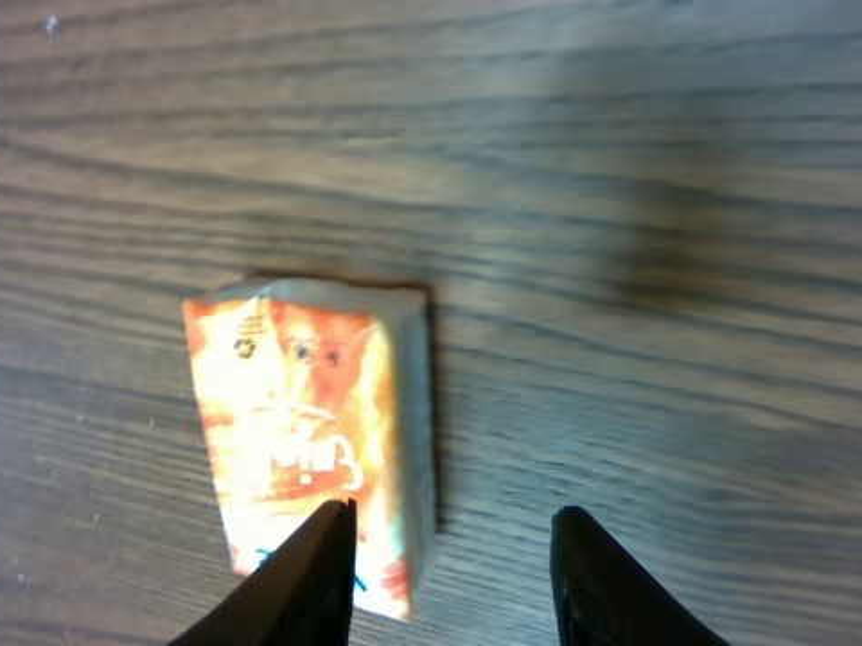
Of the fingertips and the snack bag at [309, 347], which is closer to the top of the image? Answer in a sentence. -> The snack bag at [309, 347] is closer to the top edge than the fingertips.
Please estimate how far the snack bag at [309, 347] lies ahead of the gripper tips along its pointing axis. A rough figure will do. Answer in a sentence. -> The gripper's remaining advance to be level with the snack bag is 4 cm.
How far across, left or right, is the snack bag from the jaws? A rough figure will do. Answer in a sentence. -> The horizontal offset in the image from the tool tip to the snack bag is 3 cm to the left.
